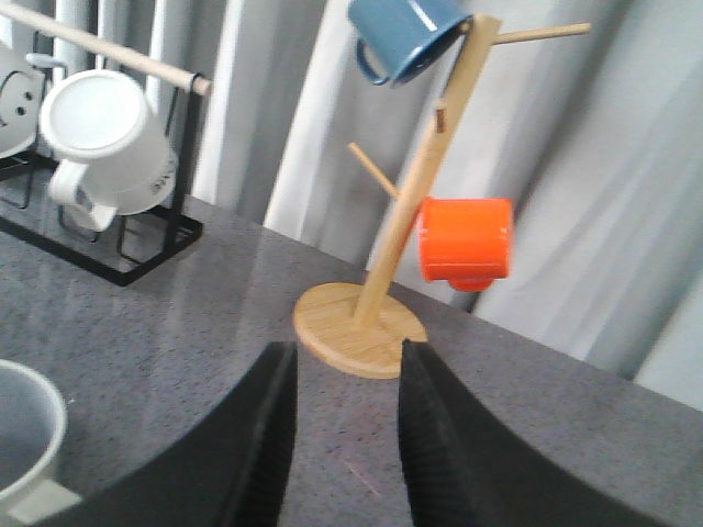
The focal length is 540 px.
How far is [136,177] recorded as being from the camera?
435 millimetres

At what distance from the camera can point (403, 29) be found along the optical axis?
1.253ft

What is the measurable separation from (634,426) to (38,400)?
0.50m

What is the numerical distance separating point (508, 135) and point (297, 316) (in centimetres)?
26.4

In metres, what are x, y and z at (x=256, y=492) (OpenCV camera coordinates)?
(-0.012, 0.031, 0.070)

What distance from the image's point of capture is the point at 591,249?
0.54 meters

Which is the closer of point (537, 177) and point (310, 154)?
point (537, 177)

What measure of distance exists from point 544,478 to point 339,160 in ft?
1.83

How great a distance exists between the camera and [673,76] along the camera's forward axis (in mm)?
457

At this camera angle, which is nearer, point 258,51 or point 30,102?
point 30,102

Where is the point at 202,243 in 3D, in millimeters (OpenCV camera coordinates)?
(-156, -8, 581)

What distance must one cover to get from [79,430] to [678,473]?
18.88 inches

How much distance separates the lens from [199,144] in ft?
2.15

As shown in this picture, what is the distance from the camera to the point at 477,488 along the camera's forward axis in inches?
2.52

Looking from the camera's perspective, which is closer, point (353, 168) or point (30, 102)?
point (30, 102)

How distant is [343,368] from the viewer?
0.46 meters

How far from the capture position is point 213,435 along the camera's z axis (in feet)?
0.25

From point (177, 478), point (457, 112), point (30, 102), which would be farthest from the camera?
point (30, 102)

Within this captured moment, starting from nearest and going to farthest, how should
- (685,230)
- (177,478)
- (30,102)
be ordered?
(177,478), (30,102), (685,230)

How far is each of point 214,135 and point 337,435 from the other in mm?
383

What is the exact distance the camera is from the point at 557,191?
0.54m

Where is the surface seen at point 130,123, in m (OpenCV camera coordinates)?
(-0.159, -0.093, 0.398)

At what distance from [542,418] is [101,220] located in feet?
1.37
